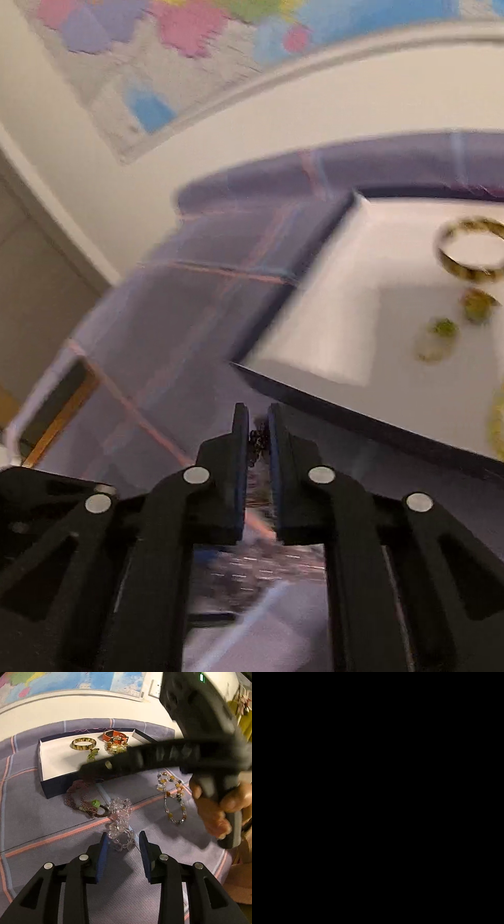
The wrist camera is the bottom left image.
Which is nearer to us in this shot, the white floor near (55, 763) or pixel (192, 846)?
pixel (192, 846)
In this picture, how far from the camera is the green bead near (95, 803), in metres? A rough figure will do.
0.15 m
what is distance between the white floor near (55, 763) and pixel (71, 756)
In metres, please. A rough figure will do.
0.04 m
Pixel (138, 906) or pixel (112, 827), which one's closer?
pixel (138, 906)
